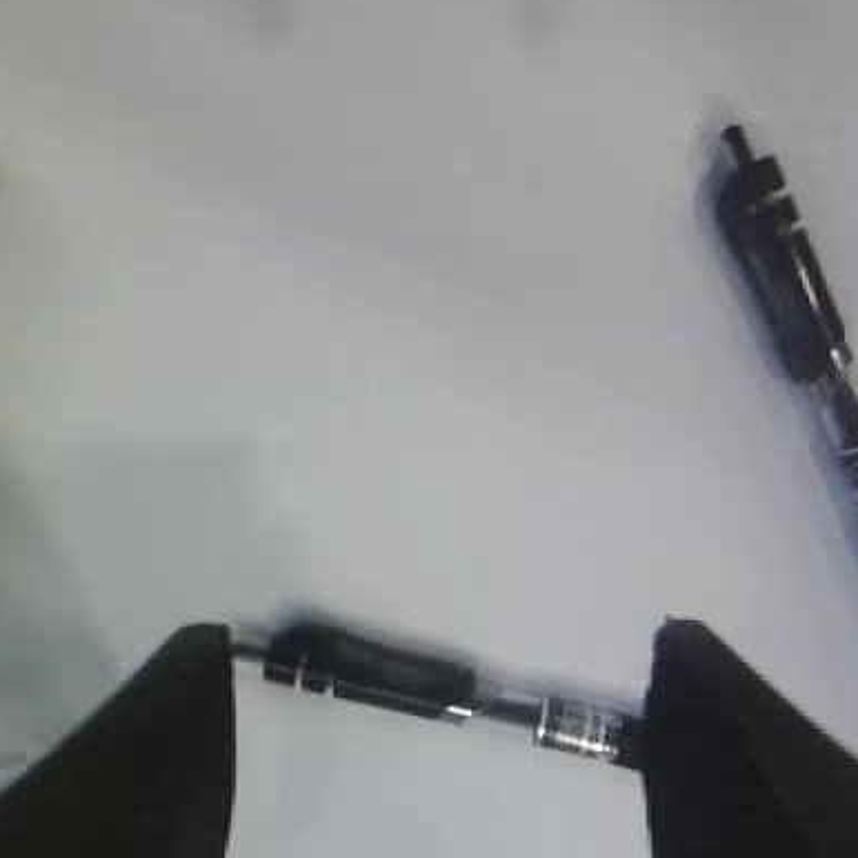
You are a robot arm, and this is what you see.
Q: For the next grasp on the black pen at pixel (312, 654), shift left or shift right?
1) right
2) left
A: 2
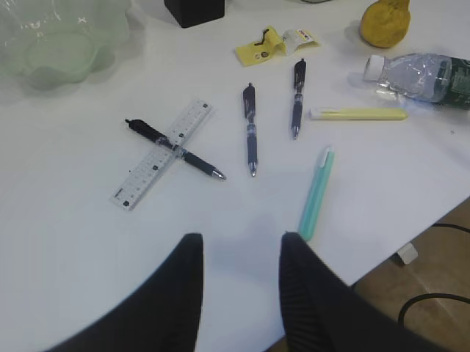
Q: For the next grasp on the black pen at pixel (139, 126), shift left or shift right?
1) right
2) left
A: 2
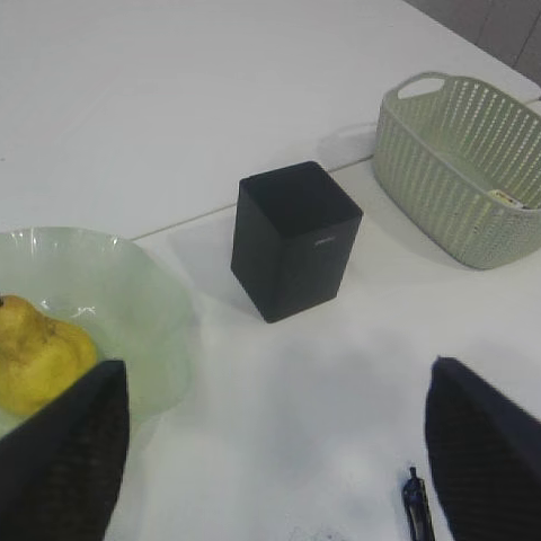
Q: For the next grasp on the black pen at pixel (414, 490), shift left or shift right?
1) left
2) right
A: 2
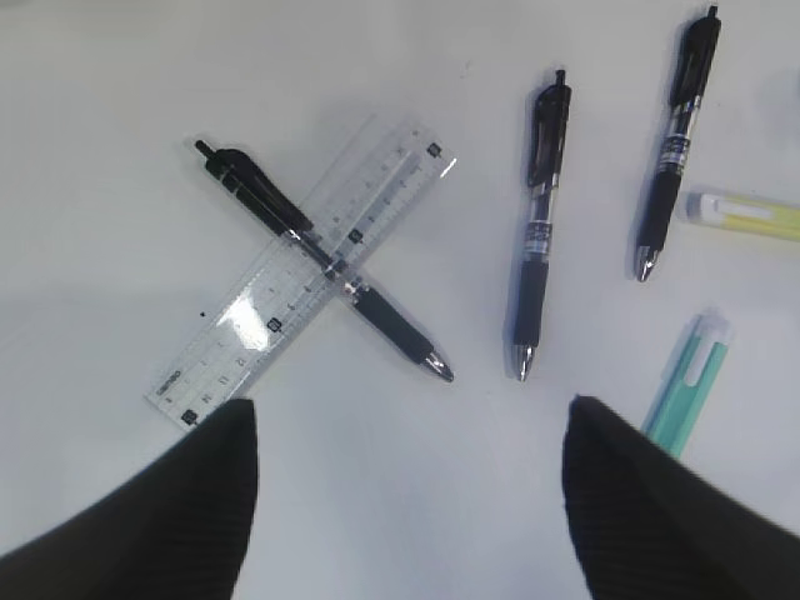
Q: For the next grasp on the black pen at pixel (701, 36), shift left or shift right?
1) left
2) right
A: 2
